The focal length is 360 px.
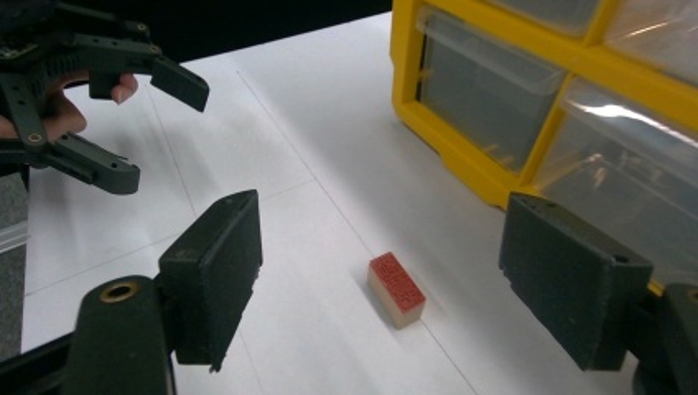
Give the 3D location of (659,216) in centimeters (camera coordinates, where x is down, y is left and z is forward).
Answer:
(1.0, -15.4, 17.6)

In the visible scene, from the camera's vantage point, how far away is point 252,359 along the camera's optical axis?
193 millimetres

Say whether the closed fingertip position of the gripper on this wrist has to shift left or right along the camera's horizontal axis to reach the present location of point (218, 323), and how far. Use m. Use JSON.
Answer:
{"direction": "left", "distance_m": 0.035}

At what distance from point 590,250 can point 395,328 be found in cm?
14.7

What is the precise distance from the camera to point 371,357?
0.193 meters

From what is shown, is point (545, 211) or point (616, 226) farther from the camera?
point (616, 226)

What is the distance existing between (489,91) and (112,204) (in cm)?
28.4

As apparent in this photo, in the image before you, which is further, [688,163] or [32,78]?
[32,78]

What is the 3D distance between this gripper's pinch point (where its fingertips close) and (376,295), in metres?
0.116

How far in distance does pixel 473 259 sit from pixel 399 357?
0.082m

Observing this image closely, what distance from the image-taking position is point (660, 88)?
0.146 m

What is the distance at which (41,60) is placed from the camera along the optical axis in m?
0.206

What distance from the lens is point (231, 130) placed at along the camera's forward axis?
12.85 inches

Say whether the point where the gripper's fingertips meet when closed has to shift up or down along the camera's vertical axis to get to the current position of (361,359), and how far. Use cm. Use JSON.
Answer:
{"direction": "down", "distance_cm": 8.1}

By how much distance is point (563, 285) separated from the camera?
7.8 centimetres

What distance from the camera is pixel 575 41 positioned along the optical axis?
0.561 feet

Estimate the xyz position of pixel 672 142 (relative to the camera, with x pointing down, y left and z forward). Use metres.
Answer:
(-0.023, -0.135, 0.148)

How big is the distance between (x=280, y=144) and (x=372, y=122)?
87mm

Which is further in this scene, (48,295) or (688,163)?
(48,295)

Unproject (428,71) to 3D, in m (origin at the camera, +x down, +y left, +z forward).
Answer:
(-0.099, -0.064, 0.283)

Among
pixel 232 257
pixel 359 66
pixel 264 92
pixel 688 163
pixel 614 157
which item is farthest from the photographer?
pixel 359 66

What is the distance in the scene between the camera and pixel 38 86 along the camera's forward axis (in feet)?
0.649

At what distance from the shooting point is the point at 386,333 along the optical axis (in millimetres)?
201

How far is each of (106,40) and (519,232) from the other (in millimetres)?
273

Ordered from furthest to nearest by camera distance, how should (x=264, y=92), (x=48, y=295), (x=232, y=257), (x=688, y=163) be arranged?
(x=264, y=92) > (x=48, y=295) > (x=688, y=163) > (x=232, y=257)

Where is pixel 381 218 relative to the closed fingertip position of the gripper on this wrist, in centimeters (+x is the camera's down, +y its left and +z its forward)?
(0.9, -1.5, 14.5)

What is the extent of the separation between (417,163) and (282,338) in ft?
0.557
